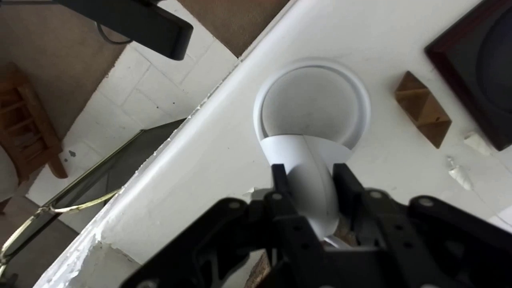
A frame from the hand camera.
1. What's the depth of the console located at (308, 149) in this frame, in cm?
19 cm.
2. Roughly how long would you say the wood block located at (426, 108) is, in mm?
60 mm.
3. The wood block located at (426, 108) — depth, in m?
0.23 m.
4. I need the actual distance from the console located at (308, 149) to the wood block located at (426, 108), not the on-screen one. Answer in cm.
11 cm.
